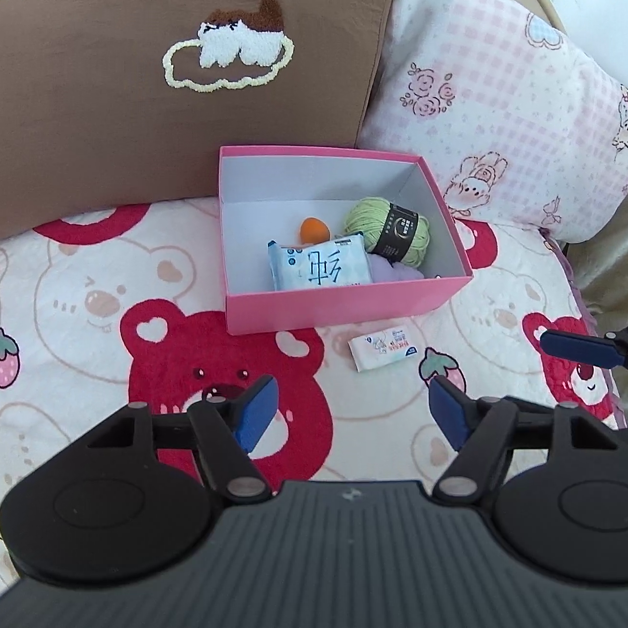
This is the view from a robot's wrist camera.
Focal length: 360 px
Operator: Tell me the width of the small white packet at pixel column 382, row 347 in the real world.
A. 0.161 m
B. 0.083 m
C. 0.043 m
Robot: C.
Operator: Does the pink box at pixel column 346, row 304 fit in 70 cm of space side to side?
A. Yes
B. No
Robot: A.
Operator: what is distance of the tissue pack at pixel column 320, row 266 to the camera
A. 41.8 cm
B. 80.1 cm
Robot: A.
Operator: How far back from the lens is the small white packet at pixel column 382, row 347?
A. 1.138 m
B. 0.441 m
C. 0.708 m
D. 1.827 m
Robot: B.
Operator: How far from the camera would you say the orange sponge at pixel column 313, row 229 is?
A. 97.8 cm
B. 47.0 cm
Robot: B.
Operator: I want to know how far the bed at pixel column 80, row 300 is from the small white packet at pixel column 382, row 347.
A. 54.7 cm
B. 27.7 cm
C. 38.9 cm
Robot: C.
